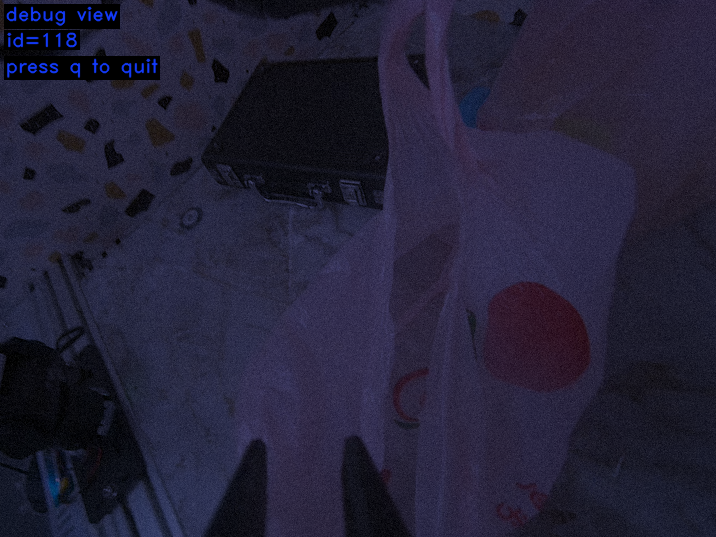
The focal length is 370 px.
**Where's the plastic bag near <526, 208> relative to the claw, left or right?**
right

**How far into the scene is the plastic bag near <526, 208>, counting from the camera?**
about 7.1 in

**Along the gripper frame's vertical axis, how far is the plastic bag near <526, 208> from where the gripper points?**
up: 0.9 in

